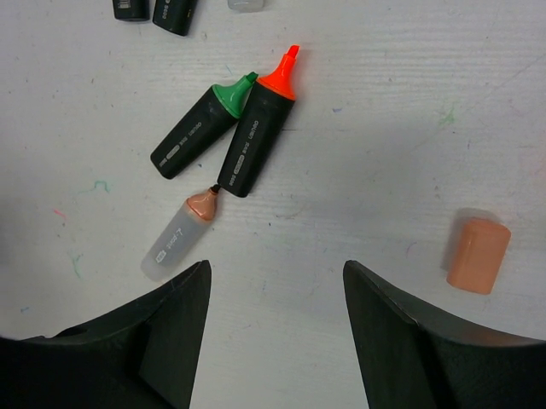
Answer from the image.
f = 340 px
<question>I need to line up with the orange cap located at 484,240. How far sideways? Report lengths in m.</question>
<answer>It comes to 0.113 m right.</answer>
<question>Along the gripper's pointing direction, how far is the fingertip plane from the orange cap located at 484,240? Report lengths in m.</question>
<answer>Around 0.021 m forward.</answer>
